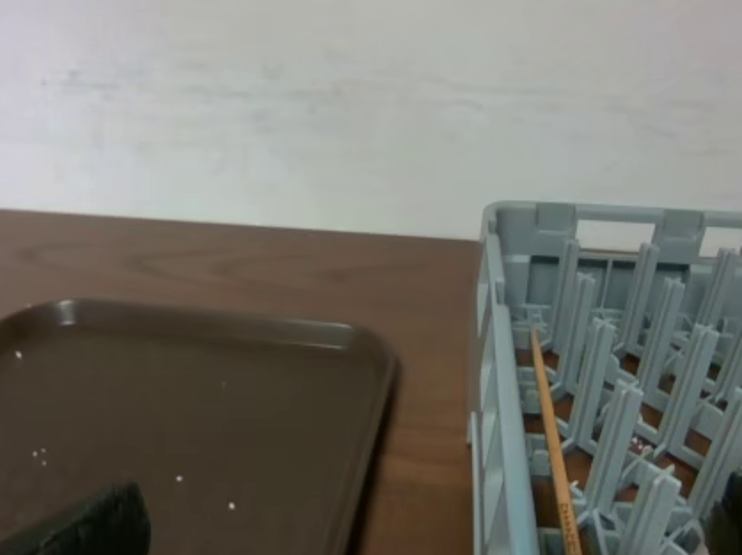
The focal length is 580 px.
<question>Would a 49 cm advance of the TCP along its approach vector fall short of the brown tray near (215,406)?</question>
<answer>No</answer>
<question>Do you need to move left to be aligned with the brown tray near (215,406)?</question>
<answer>Yes</answer>
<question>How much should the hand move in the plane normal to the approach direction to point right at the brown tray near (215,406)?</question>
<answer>13.4 cm left and 13.6 cm down</answer>
